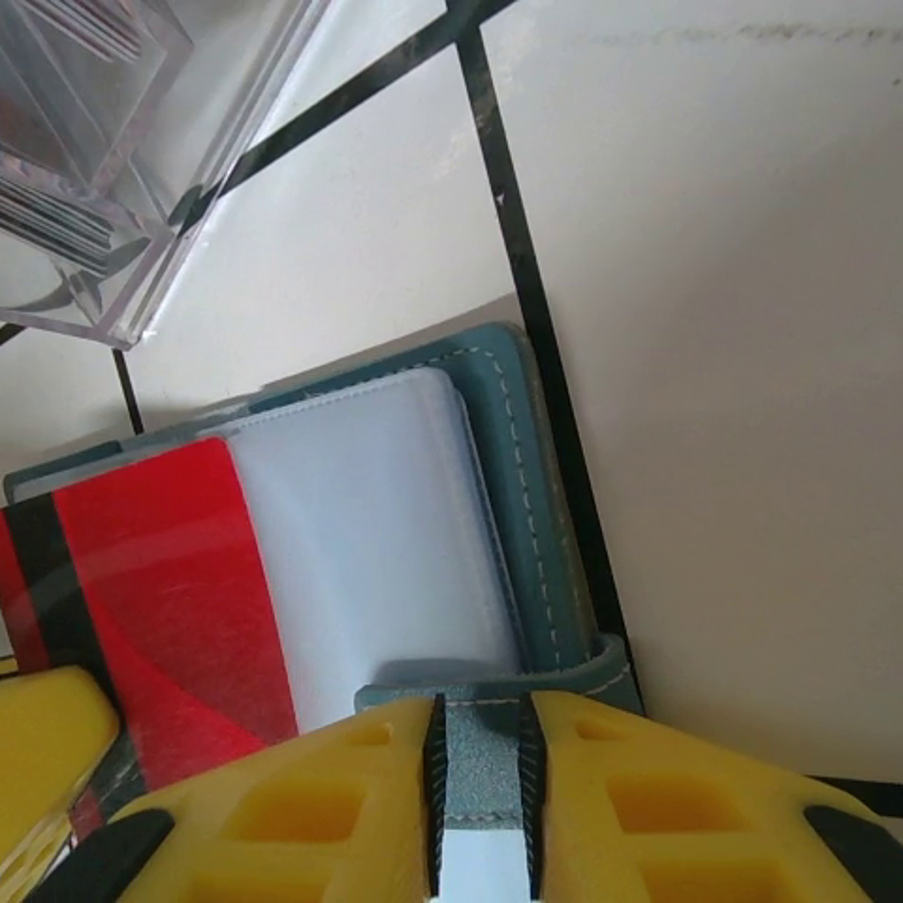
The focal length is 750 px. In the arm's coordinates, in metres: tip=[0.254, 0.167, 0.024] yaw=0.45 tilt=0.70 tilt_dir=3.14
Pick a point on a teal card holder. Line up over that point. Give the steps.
Teal card holder: at (535, 548)
Where the gripper would land: (495, 725)
Gap right in the picture ≈ 0.003 m
Gap up in the picture ≈ 0.022 m
Picture right, in the arm's axes = (cos(yaw), sin(yaw)) = (cos(0.45), sin(0.45)) = (0.900, 0.435)
Picture up, in the arm's axes = (-sin(yaw), cos(yaw)) = (-0.435, 0.900)
Move = gap right * picture right + gap up * picture up = 0.003 * (0.900, 0.435) + 0.022 * (-0.435, 0.900) = (-0.007, 0.021) m
New position = tip + move = (0.254, 0.167) + (-0.007, 0.021) = (0.247, 0.188) m
Length of the move = sqrt((-0.007)^2 + 0.021^2) = 0.022 m
Lined up before the move (within 0.02 m)? 0.022 >= 0.02, so no
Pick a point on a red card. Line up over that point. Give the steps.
Red card: at (130, 602)
Where the gripper would land: (495, 725)
Gap right in the picture ≈ -0.076 m
Gap up in the picture ≈ 0.001 m
Picture right, in the arm's axes = (cos(yaw), sin(yaw)) = (cos(0.45), sin(0.45)) = (0.900, 0.435)
Picture up, in the arm's axes = (-sin(yaw), cos(yaw)) = (-0.435, 0.900)
Move = gap right * picture right + gap up * picture up = -0.076 * (0.900, 0.435) + 0.001 * (-0.435, 0.900) = (-0.069, -0.032) m
New position = tip + move = (0.254, 0.167) + (-0.069, -0.032) = (0.185, 0.135) m
Length of the move = sqrt((-0.069)^2 + (-0.032)^2) = 0.076 m
Lined up before the move (within 0.02 m)? 0.076 >= 0.02, so no
